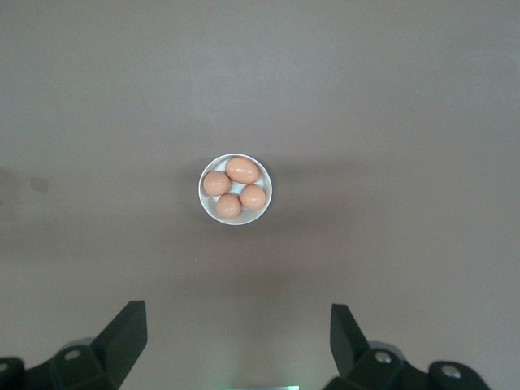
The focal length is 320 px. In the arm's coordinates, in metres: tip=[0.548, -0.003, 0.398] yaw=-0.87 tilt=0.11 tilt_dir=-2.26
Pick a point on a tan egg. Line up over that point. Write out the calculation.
Tan egg: at (242, 171)
Where the gripper would land: (248, 183)
Offset right in the image ≈ -0.010 m
Offset up in the image ≈ 0.023 m
Image right, in the arm's axes = (cos(yaw), sin(yaw)) = (cos(-0.87), sin(-0.87)) = (0.645, -0.764)
Image up, in the arm's axes = (-sin(yaw), cos(yaw)) = (0.764, 0.645)
Move = offset right × image right + offset up × image up = -0.010 × (0.645, -0.764) + 0.023 × (0.764, 0.645) = (0.011, 0.022) m
Goal = tip + move = (0.548, -0.003) + (0.011, 0.022) = (0.559, 0.019) m
Length of the move = √(0.011² + 0.022²) = 0.025 m
Lined up before moving (within 0.02 m)? 0.025 ≥ 0.02, so no
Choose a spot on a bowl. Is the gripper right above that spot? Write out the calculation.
Bowl: at (248, 215)
Where the gripper would land: (248, 183)
Offset right in the image ≈ -0.002 m
Offset up in the image ≈ -0.053 m
Image right, in the arm's axes = (cos(yaw), sin(yaw)) = (cos(-0.87), sin(-0.87)) = (0.645, -0.764)
Image up, in the arm's axes = (-sin(yaw), cos(yaw)) = (0.764, 0.645)
Move = offset right × image right + offset up × image up = -0.002 × (0.645, -0.764) + (-0.053) × (0.764, 0.645) = (-0.042, -0.033) m
Goal = tip + move = (0.548, -0.003) + (-0.042, -0.033) = (0.506, -0.036) m
Length of the move = √((-0.042)² + (-0.033)²) = 0.053 m
Lined up (within 0.02 m)? 0.053 ≥ 0.02, so no
